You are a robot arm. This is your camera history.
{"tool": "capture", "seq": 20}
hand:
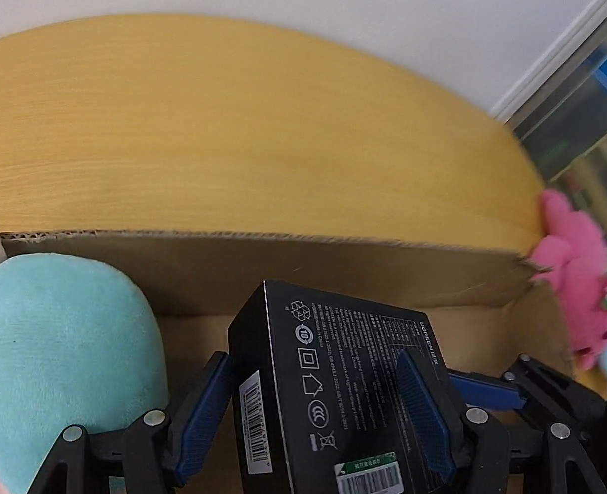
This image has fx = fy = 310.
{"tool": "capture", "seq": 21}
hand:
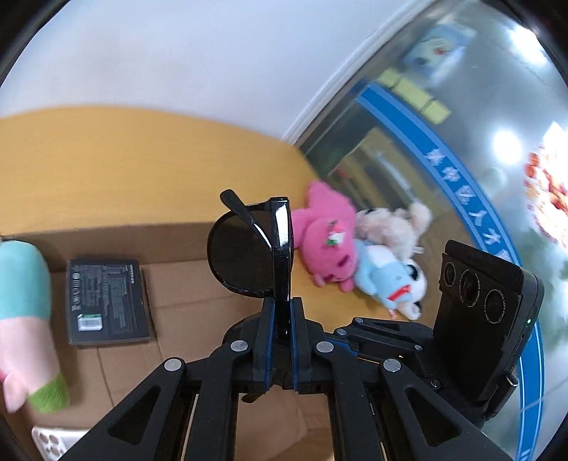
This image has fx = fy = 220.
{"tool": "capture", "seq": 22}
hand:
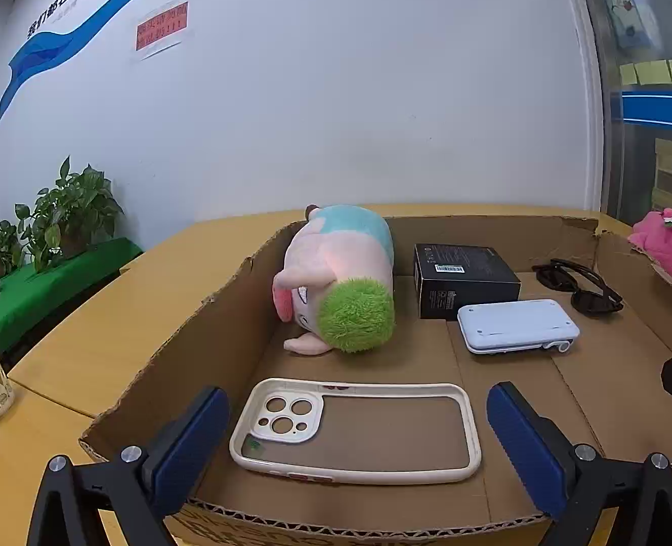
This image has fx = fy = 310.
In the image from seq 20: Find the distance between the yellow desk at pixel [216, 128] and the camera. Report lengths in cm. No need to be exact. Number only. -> 27
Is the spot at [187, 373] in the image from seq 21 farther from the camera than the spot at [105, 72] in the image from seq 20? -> No.
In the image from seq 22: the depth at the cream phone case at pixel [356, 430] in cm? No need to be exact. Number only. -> 18
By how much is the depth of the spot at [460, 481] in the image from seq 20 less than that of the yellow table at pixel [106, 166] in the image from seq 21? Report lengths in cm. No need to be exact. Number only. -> 26
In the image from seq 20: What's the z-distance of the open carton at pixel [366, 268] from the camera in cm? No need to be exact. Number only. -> 17
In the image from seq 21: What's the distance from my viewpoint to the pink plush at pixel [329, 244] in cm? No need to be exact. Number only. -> 41
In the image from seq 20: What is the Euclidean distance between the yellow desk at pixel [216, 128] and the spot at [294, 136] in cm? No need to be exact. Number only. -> 8
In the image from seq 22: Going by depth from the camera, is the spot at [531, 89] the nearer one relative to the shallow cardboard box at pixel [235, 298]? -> No.
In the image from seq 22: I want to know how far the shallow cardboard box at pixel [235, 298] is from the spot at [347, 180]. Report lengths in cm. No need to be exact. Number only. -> 71
